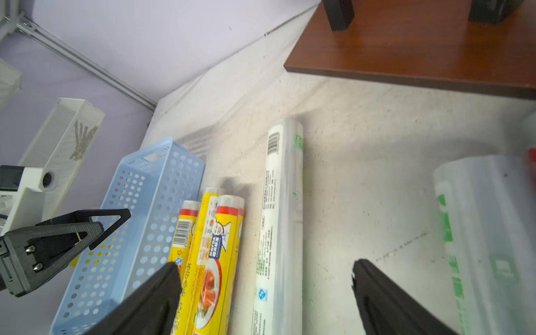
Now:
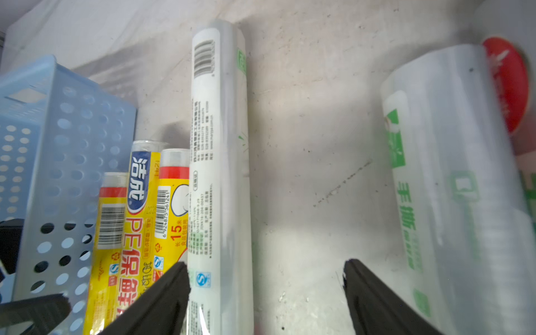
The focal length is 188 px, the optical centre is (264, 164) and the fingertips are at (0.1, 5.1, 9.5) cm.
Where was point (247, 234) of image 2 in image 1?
[298, 268]
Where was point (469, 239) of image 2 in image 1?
[512, 315]
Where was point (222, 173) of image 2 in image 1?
[281, 219]
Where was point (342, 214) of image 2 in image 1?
[399, 275]
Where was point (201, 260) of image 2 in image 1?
[262, 280]
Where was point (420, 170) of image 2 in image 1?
[465, 248]
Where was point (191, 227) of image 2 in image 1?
[259, 255]
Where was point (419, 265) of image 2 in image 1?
[469, 332]
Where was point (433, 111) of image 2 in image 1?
[475, 202]
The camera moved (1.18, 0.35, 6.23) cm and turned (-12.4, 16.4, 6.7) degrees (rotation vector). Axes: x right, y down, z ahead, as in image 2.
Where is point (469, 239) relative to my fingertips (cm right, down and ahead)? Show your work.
Match in image 1: (512, 315)
Lens distortion: small
Without the rotation = (512, 315) rotated by (12.4, -16.4, -6.7) degrees = (396, 214)
Disparity in x = 396 − 469 = -73 px
Pixels from centre = 396 − 264 = 132 px
Depth = (focal length × move right − pixels from centre × move ahead) / disparity = (188 × 1.18 − 132 × 6.23) / (-73) = (221.84 − 822.36) / (-73) = -600.52 / (-73) = 8.2 cm
Right of the camera ≈ 9.0 cm
Down from the camera ≈ 3.1 cm
From the fingertips = (right, down, depth) − fingertips = (9.0, 3.1, 8.2) − (0.1, 5.1, 9.5) = (8.9, -2.0, -1.3) cm
Is that point where the fingertips would close? no
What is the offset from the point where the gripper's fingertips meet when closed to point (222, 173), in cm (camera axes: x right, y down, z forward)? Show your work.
Match in image 1: (281, 219)
Lens distortion: small
Without the rotation = (281, 219) rotated by (12.4, -16.4, -6.7) degrees = (231, 178)
Disparity in x = 231 − 222 = 9 px, too small to triangulate
Estimated depth ≈ 14.2 cm
Right of the camera = (x − centre x) × depth / focal length = (222 − 264) × 14.2 / 188 = -3.2 cm
Down from the camera = (y − centre y) × depth / focal length = (173 − 164) × 14.2 / 188 = 0.7 cm
From the fingertips = (right, down, depth) − fingertips = (-3.2, 0.7, 14.2) − (0.1, 5.1, 9.5) = (-3.3, -4.4, 4.7) cm
Is that point where the fingertips would close? no
